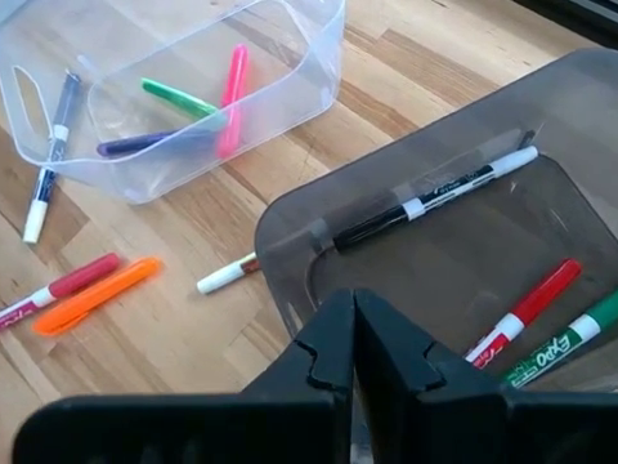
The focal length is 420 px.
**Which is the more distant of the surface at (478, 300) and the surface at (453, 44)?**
the surface at (453, 44)

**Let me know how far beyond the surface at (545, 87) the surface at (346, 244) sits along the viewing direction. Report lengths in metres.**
0.053 meters

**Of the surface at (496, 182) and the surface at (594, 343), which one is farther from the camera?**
the surface at (496, 182)

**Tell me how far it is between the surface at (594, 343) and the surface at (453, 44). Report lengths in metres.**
0.214 meters

